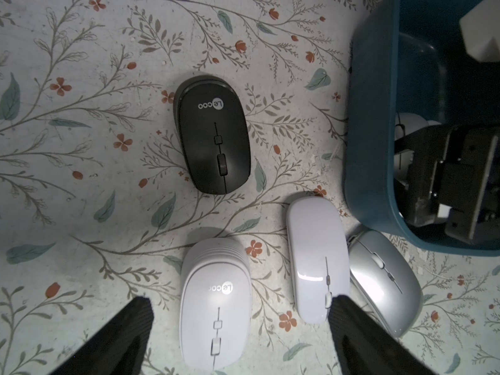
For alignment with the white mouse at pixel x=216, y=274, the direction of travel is left.
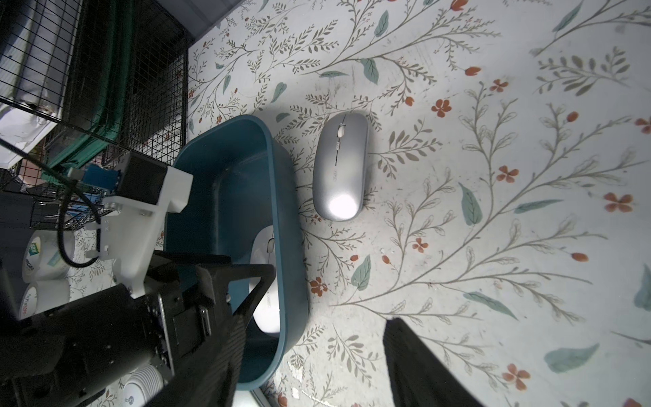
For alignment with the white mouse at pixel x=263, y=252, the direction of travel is left.
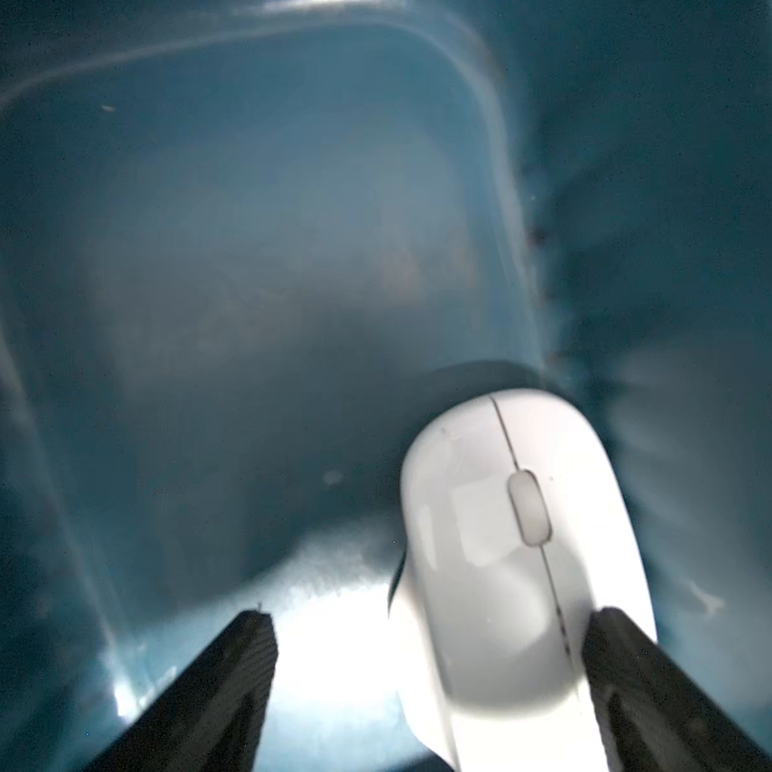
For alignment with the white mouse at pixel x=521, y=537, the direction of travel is right.
